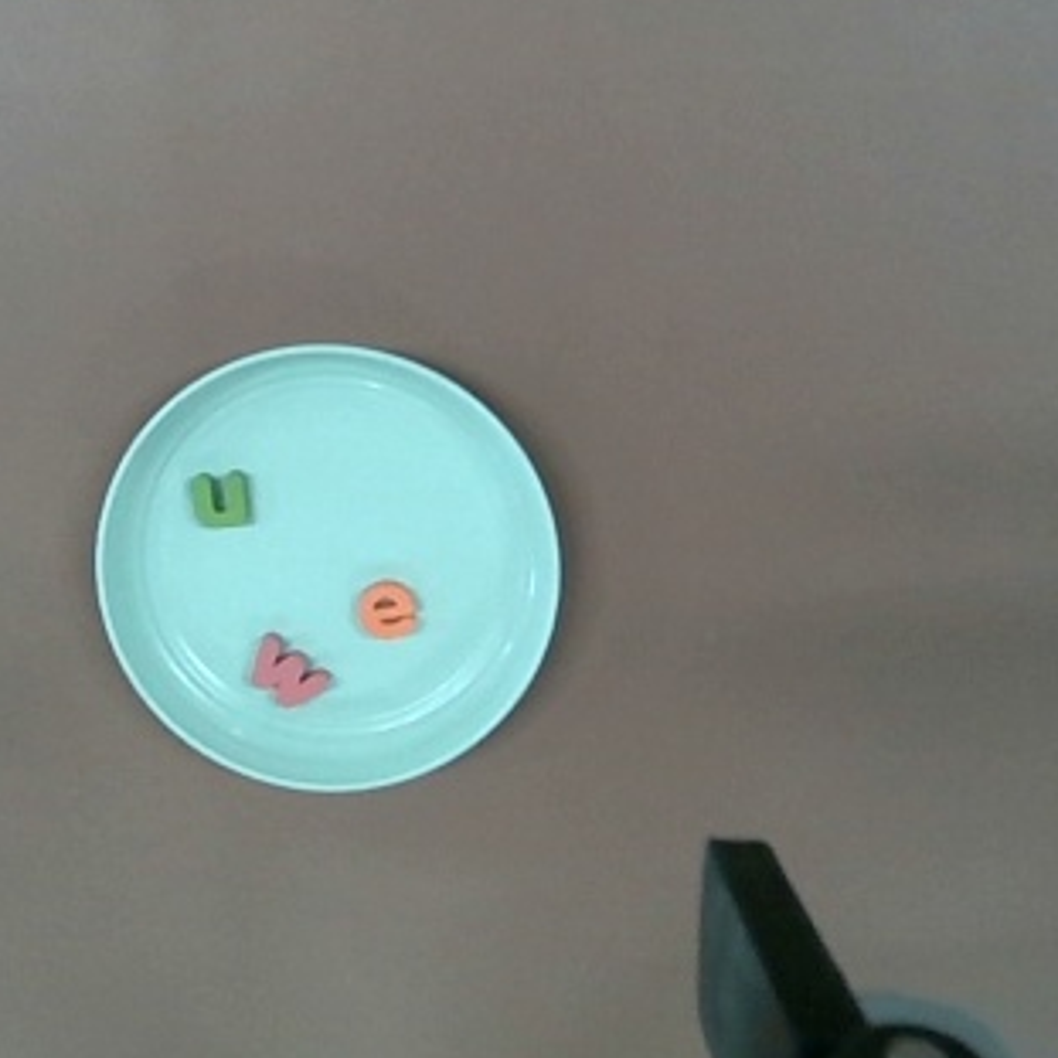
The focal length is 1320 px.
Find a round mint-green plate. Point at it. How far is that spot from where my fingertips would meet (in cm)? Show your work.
Where the fingertips would meet: pixel (326, 869), depth ≈ 16.4 cm
Round mint-green plate: pixel (386, 477), depth ≈ 57.3 cm
Forward = object depth - fingertip depth = 57.3 - 16.4 = 40.9 cm
Right of the fingertips ≈ -0.1 cm
Down from the fingertips ≈ -2.1 cm
Distance = √(forward² + right² + down²) = √(40.9² + (-0.1)² + (-2.1)²) = 41.0 cm
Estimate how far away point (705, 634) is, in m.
0.582
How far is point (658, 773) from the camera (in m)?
0.595
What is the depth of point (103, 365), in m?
0.576
